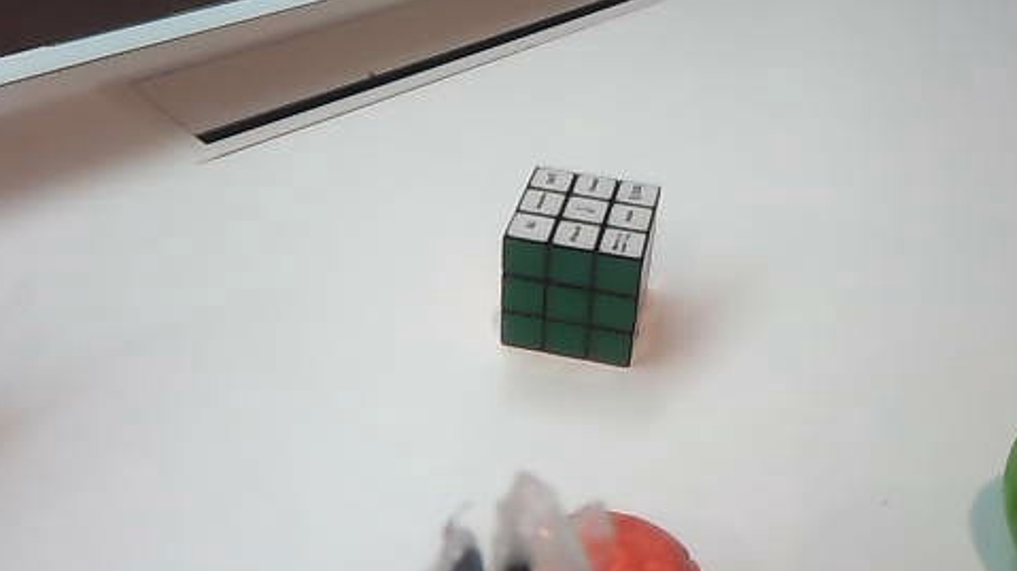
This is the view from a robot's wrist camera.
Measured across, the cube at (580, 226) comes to 5.8 cm.
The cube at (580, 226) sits 39.1 cm from the camera.
